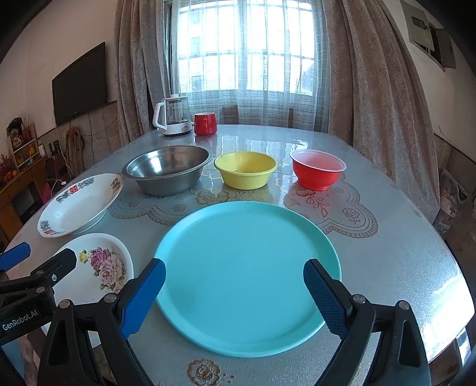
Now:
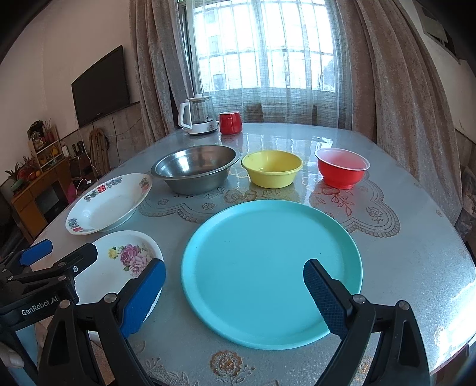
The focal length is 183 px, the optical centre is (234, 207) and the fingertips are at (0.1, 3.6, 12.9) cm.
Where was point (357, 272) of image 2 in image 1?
[336, 273]
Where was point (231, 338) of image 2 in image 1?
[206, 346]
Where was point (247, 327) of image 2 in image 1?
[223, 334]
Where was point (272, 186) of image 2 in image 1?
[246, 187]
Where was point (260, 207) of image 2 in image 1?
[233, 209]
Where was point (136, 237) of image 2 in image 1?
[105, 241]
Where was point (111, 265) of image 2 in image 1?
[81, 269]
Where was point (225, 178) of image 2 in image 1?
[197, 179]
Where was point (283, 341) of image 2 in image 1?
[262, 347]
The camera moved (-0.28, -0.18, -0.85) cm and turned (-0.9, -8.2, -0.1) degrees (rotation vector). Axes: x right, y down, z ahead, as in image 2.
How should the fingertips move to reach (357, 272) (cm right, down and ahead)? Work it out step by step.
In image 1: (336, 273)
Lens distortion: too large to triangulate
Depth ≈ 15.3 cm
Right of the camera ≈ 13.2 cm
Down from the camera ≈ 6.9 cm
From the fingertips = (right, down, depth) - fingertips = (13.2, 6.9, 15.3) - (0.1, 3.6, 12.9) = (13.1, 3.3, 2.4) cm
Would closing now pinch that exact spot? no
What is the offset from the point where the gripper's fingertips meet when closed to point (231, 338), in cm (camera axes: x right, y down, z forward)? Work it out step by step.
In image 1: (206, 346)
Lens distortion: too large to triangulate
Depth ≈ 12.2 cm
Right of the camera ≈ -0.3 cm
Down from the camera ≈ 10.7 cm
From the fingertips = (right, down, depth) - fingertips = (-0.3, 10.7, 12.2) - (0.1, 3.6, 12.9) = (-0.4, 7.1, -0.7) cm
Would closing now pinch that exact spot? no
